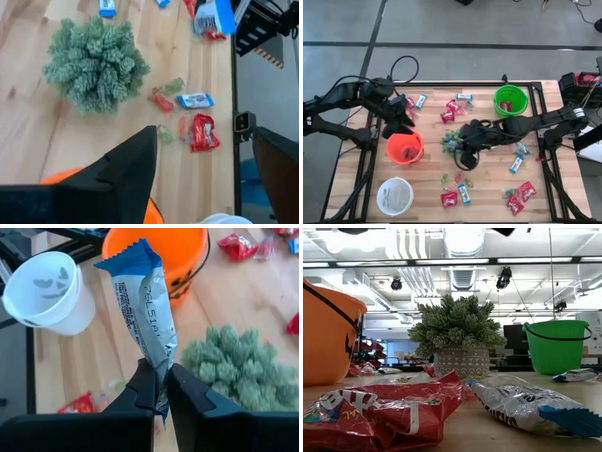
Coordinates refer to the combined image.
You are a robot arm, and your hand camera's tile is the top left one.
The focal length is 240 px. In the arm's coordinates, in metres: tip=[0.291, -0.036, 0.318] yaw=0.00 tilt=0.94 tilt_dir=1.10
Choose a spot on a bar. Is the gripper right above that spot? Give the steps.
Bar: at (213, 16)
Going straight down, the gripper lands at: (79, 188)
Error right in the image: about 0.045 m
Error up in the image: about 0.133 m
Image right, in the arm's axes = (cos(yaw), sin(yaw)) = (cos(0.00), sin(0.00)) = (1.000, 0.000)
Image up, in the arm's axes = (-sin(yaw), cos(yaw)) = (0.000, 1.000)
Move = error right * image right + error up * image up = 0.045 * (1.000, 0.000) + 0.133 * (0.000, 1.000) = (0.045, 0.133) m
New position = tip + move = (0.291, -0.036) + (0.045, 0.133) = (0.336, 0.097) m
Distance to move = sqrt(0.045^2 + 0.133^2) = 0.140 m
Lined up (within 0.02 m)? 0.140 >= 0.02, so no
